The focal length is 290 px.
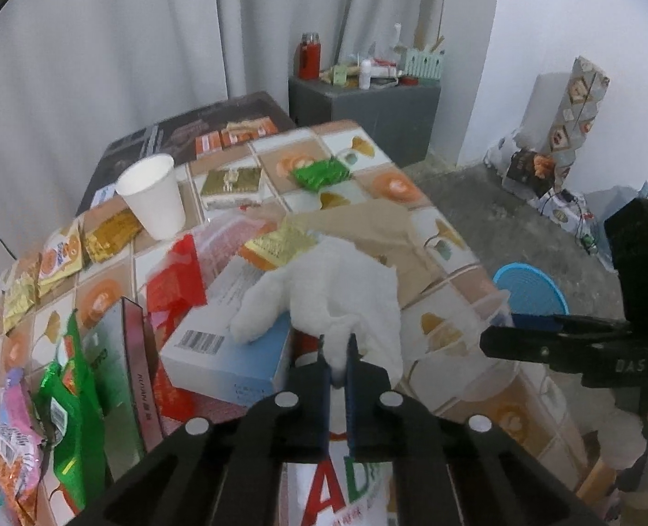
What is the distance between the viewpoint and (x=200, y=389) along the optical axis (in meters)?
0.146

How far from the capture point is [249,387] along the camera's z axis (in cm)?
13.7

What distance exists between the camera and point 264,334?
0.514ft

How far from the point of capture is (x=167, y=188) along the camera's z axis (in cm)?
26.6

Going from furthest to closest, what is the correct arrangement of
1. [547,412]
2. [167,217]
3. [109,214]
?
[109,214]
[167,217]
[547,412]

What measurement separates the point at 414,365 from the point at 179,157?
598 mm

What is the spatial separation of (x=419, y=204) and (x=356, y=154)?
5.15 inches

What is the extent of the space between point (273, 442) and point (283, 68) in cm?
107.9

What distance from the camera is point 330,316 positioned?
0.141 meters

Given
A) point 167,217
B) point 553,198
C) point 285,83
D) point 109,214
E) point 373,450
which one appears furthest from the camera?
point 553,198

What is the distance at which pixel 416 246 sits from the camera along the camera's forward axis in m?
0.296

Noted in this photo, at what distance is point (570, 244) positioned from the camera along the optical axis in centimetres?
95.4

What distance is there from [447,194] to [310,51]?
79.6cm

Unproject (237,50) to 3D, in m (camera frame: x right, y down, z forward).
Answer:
(-0.273, -0.667, 0.676)

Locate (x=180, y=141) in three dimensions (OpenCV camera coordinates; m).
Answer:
(-0.350, -0.299, 0.588)

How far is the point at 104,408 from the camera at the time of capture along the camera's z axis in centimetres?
14.6

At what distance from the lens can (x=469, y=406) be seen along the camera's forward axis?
18.9cm

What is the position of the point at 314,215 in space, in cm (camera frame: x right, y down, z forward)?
(-1.1, -5.5, 32.8)

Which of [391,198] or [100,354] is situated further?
[391,198]

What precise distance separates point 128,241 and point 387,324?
32.9 centimetres

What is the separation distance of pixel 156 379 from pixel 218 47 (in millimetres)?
914

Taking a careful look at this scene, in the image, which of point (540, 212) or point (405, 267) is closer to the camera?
point (405, 267)
